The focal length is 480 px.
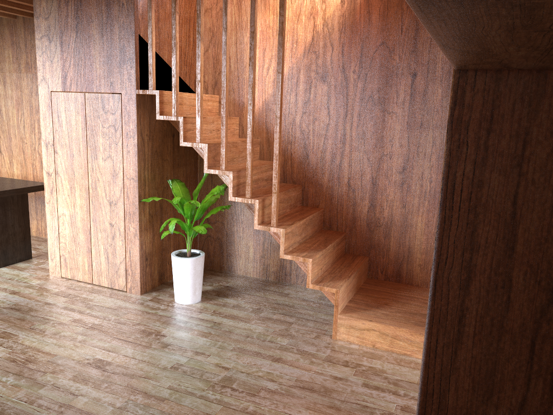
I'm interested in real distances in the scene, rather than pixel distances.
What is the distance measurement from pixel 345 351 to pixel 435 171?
149 cm

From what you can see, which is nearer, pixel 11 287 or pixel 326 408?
pixel 326 408

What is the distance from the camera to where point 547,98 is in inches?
12.3

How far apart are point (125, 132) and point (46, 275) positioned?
155 centimetres

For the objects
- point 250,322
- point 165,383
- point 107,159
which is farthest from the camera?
point 107,159

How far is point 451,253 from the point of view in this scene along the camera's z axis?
354mm

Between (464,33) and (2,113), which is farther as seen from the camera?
(2,113)

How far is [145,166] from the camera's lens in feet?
12.1

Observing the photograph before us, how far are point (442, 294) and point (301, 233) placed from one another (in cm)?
316

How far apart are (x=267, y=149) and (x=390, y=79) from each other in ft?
3.79

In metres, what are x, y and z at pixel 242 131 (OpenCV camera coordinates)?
(-0.36, -0.68, 4.14)

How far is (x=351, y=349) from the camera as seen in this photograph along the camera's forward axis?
121 inches

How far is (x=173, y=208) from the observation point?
4095mm

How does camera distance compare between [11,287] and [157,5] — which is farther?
[157,5]

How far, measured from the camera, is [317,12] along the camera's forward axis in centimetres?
371

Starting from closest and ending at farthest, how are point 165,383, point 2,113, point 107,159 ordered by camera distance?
point 165,383, point 107,159, point 2,113

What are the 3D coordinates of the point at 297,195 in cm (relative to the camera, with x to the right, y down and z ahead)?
(11, -12, 393)

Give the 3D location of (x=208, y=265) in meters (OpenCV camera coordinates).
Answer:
(-0.71, 0.52, 4.51)

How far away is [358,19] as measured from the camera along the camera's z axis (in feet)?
11.8

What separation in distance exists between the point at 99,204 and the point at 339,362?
2.25 metres

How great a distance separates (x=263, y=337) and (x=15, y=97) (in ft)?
12.9

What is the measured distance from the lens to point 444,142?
3507 mm

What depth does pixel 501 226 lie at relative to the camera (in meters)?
0.34
